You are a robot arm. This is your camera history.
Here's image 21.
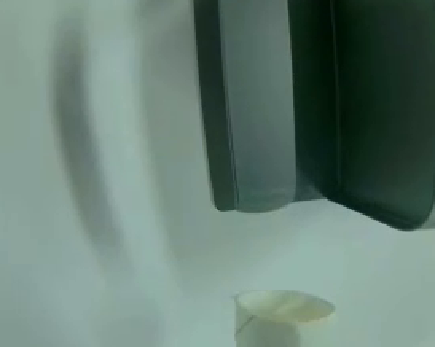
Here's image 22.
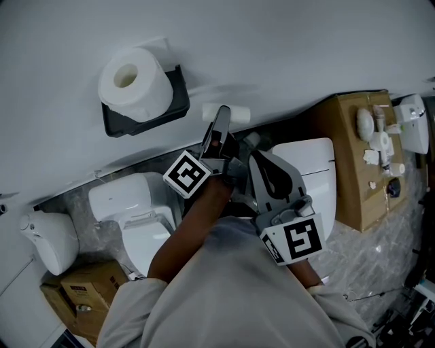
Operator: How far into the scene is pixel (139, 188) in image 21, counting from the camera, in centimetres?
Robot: 15.6 cm
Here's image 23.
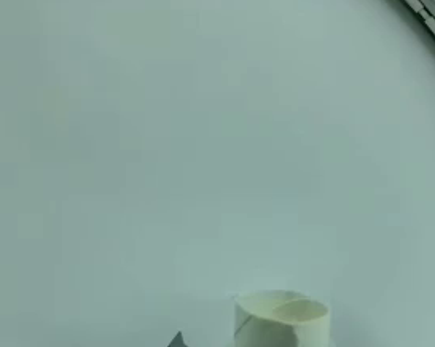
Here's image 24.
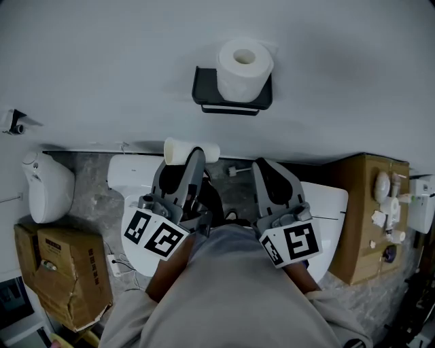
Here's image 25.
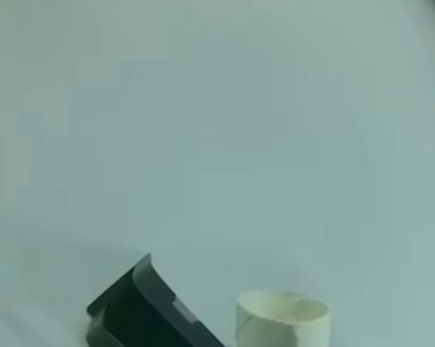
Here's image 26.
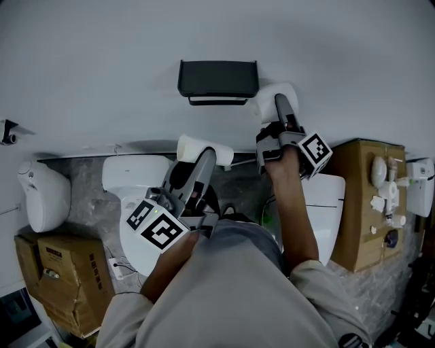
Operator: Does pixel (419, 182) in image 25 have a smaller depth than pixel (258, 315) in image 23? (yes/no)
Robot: no
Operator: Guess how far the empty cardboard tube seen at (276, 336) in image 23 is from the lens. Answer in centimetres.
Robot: 6.3 cm
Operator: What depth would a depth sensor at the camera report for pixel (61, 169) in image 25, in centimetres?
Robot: 25.6 cm
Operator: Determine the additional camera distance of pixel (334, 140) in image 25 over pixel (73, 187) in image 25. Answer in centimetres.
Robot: 11.7 cm
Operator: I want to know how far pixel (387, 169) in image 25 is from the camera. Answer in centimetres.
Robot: 41.0 cm
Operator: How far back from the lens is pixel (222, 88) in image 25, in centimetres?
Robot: 32.9 cm
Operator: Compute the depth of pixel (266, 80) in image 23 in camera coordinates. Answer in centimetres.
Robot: 41.7 cm
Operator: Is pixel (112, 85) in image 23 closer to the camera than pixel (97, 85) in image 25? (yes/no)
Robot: no
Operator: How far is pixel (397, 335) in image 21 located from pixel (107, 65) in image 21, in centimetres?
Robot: 35.8 cm
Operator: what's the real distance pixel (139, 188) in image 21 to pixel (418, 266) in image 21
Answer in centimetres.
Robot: 25.7 cm
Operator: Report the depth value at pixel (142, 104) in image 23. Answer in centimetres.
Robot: 34.5 cm
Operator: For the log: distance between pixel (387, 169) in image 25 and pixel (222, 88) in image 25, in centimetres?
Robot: 34.2 cm
